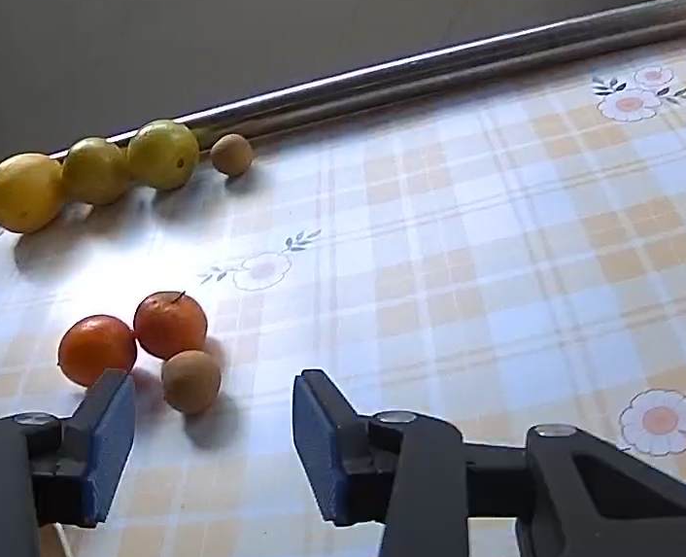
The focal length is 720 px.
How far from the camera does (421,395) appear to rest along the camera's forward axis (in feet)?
0.954

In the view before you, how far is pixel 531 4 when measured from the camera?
142.3 centimetres

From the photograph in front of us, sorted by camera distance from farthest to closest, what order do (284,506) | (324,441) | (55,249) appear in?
(55,249) > (284,506) > (324,441)

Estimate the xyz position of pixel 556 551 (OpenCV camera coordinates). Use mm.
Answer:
(24, 30, 73)

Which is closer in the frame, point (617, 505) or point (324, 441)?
point (617, 505)

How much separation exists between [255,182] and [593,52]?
246 mm

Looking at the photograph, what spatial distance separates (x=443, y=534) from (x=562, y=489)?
1.7cm

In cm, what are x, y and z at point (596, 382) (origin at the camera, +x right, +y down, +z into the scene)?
(10.0, 4.1, 27.0)

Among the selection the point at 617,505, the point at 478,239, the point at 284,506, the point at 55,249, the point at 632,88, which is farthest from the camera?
the point at 55,249

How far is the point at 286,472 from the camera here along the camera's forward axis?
27.8 cm

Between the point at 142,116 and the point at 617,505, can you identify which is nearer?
the point at 617,505

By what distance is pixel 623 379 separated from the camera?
268 mm

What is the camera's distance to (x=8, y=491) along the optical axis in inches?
2.91

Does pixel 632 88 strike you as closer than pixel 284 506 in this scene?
No

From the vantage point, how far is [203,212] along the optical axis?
0.444 meters

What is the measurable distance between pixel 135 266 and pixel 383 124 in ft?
0.602

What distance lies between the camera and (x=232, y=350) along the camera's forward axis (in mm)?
341

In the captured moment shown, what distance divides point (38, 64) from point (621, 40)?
1.372 meters

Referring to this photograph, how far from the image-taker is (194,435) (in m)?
0.304

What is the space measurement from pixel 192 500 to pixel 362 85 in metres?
0.306

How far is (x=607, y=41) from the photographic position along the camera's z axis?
453 mm

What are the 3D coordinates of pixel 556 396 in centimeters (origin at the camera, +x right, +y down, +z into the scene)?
(8.4, 4.6, 27.1)

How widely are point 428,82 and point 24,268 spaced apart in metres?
0.298
